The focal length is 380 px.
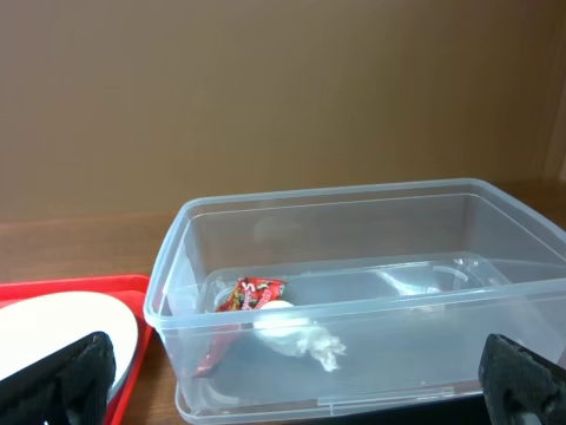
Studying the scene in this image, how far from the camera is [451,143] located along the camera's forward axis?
2.006 ft

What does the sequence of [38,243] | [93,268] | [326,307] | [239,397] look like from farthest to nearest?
[38,243]
[93,268]
[239,397]
[326,307]

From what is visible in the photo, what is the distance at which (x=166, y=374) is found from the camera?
321mm

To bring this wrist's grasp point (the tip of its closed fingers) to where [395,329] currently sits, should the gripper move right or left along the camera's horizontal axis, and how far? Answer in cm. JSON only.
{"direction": "right", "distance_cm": 7.0}

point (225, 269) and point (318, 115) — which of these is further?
point (318, 115)

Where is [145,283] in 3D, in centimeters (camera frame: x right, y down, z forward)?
(-15.0, 7.8, 42.4)

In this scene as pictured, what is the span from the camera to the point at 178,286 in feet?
1.013

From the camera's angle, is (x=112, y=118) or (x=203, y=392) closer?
(x=203, y=392)

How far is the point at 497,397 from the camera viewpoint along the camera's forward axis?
0.085 metres

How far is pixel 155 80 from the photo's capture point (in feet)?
1.760

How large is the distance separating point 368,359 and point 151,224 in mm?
411

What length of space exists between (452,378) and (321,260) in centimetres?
18.3

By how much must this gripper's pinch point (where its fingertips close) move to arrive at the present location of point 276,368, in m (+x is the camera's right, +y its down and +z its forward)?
(-0.008, 0.071, 0.164)

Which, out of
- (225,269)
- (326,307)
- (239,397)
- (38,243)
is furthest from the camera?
(38,243)

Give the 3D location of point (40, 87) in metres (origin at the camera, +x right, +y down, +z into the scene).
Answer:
(-0.330, -0.170, 0.529)

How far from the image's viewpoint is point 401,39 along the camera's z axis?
0.537 meters

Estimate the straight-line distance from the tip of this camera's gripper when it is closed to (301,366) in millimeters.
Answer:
178

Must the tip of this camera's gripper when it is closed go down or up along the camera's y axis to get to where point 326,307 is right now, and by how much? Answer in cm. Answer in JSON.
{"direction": "down", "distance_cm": 2.3}

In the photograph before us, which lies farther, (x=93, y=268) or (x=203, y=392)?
(x=93, y=268)

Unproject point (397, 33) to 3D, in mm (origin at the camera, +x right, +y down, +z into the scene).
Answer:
(163, -253, 533)

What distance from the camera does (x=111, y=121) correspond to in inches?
21.85

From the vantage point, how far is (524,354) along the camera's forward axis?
77 millimetres

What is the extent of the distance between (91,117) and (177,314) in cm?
38.7

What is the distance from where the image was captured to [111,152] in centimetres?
57.5

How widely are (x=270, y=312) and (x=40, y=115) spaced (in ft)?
1.633

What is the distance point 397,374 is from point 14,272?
46.4cm

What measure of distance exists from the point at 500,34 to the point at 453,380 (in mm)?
508
